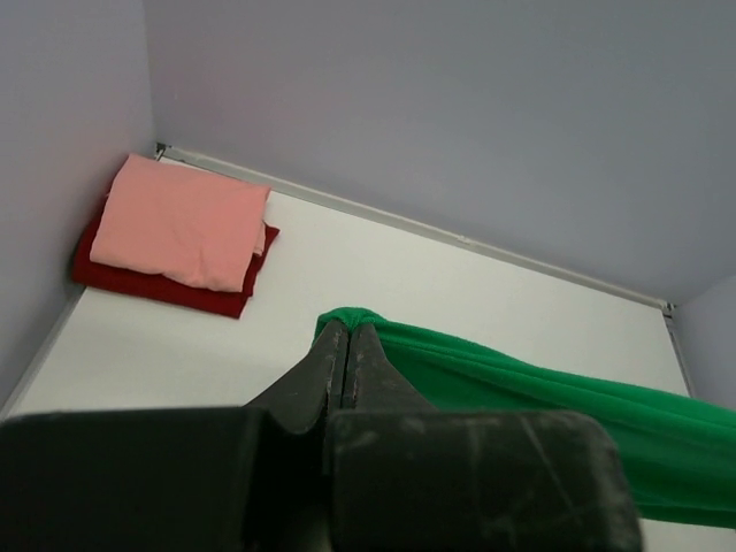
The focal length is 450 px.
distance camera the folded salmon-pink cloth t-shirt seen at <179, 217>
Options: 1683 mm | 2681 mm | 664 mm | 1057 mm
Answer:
664 mm
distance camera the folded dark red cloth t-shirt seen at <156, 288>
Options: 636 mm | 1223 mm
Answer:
636 mm
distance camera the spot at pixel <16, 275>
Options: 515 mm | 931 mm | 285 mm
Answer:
515 mm
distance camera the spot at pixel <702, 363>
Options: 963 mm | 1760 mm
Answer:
963 mm
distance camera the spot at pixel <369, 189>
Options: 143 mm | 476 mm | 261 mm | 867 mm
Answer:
867 mm
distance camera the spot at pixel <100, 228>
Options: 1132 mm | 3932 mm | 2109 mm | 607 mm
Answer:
607 mm
